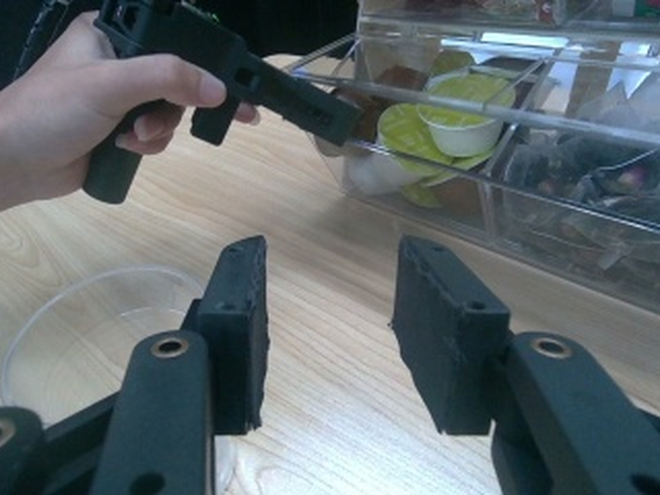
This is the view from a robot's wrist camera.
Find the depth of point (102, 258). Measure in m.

0.332 metres

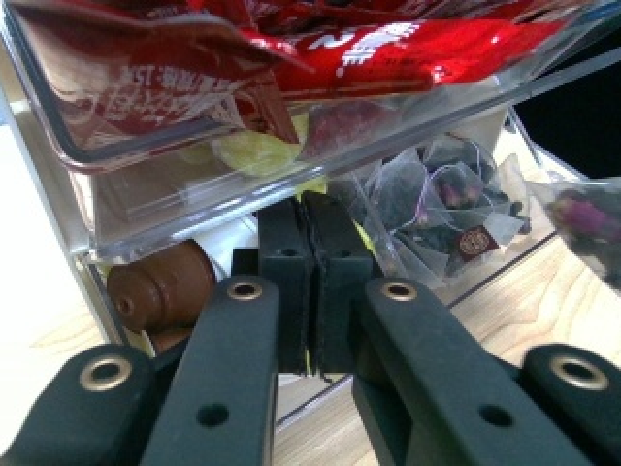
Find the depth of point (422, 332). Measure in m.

0.068 metres

